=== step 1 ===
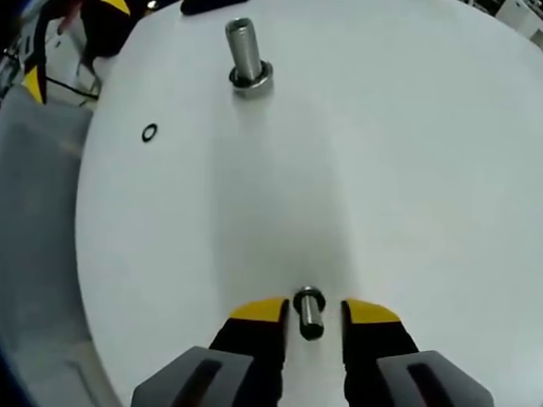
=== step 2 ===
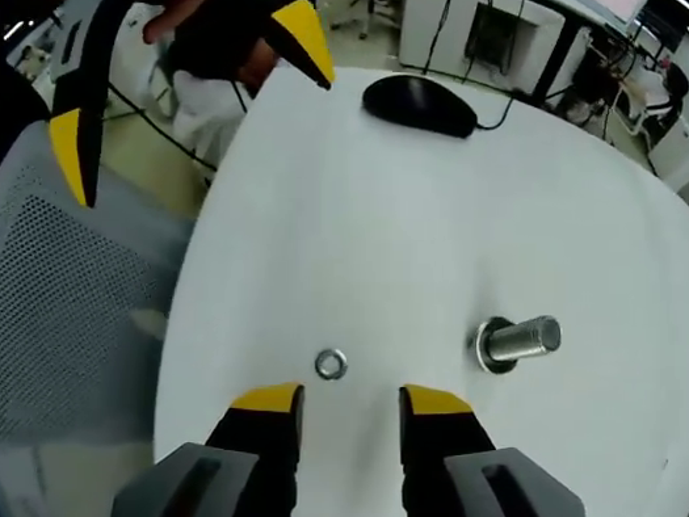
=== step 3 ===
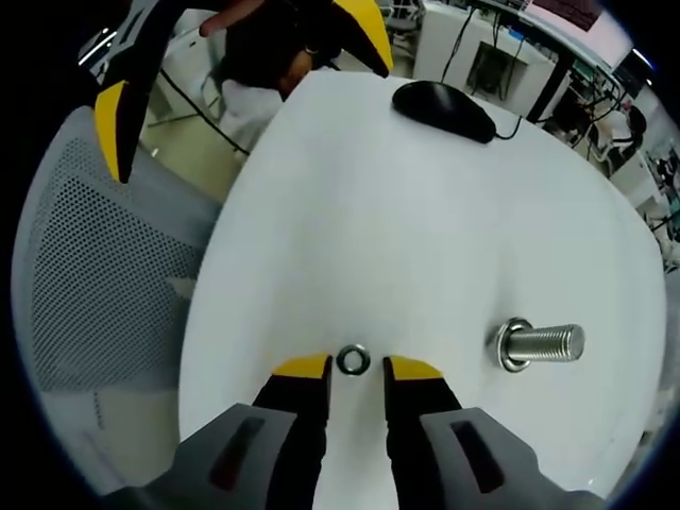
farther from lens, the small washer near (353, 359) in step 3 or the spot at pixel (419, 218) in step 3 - the spot at pixel (419, 218) in step 3
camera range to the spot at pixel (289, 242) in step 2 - 18.9 centimeters
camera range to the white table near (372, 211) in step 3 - 15.1 centimeters
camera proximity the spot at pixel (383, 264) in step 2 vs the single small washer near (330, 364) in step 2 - the single small washer near (330, 364) in step 2
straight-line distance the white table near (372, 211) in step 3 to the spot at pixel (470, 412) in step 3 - 13.0 centimeters
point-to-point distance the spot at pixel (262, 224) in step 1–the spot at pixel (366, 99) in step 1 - 12.9 centimeters
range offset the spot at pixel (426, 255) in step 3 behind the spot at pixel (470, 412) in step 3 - 8.9 centimeters
